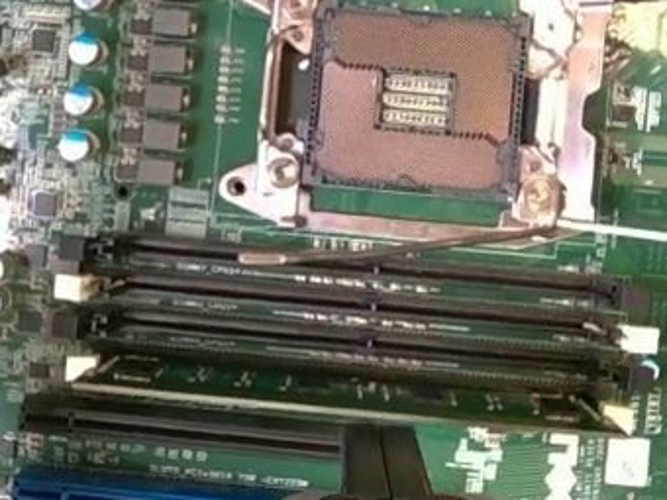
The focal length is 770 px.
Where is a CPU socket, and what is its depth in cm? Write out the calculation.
Location: (426, 99)
Edge pixels: (264, 89), (580, 117)
Span in pixels = √((580 − 264)² + (117 − 89)²) = 317 px
True span ≈ 8.6 cm
Distance = focal length × true span / span in pixels = 770 × 8.6 / 317 = 20.9 cm
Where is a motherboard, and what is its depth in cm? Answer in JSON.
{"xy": [591, 51], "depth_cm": 20.4}
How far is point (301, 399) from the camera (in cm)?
19.4
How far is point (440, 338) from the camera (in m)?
0.213
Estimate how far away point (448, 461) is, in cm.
21.5
